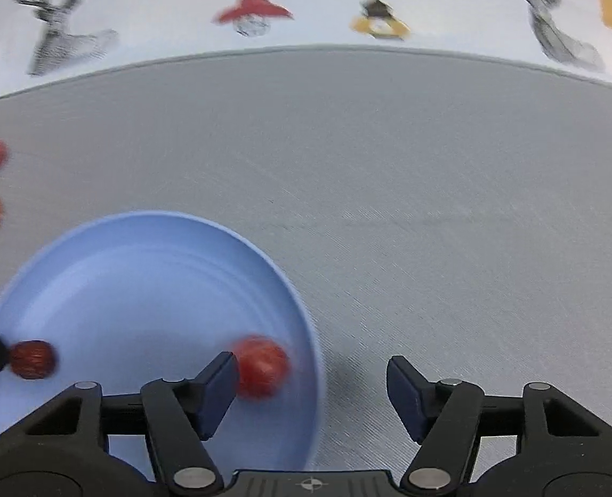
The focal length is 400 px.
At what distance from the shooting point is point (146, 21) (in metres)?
0.377

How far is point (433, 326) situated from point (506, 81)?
289 millimetres

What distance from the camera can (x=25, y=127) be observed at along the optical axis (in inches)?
12.20

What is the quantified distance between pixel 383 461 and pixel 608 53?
1.981ft

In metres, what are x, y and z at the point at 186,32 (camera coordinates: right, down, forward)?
(-0.129, -0.234, 0.373)

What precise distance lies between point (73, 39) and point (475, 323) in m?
0.507

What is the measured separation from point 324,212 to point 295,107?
0.108 metres

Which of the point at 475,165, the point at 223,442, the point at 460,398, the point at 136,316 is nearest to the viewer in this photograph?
the point at 460,398

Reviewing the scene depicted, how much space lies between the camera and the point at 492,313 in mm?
215

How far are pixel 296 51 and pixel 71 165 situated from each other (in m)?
0.231

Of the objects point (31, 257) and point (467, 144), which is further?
point (467, 144)

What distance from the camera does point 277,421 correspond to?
179mm

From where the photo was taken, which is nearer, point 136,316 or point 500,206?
point 136,316

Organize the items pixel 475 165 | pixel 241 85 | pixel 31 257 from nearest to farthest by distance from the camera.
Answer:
pixel 31 257 < pixel 475 165 < pixel 241 85

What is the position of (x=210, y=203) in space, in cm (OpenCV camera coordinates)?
(-6.3, -3.0, 25.7)

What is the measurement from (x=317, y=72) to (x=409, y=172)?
0.449ft

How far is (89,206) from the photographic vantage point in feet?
0.844

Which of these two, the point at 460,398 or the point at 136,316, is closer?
the point at 460,398

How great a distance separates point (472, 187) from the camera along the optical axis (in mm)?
267

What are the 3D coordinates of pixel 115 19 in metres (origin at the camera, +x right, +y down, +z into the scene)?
(-0.225, -0.273, 0.376)

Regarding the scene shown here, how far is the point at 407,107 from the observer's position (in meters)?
0.312

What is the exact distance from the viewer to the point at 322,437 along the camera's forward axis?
0.181 metres

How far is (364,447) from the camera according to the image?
17.7 centimetres
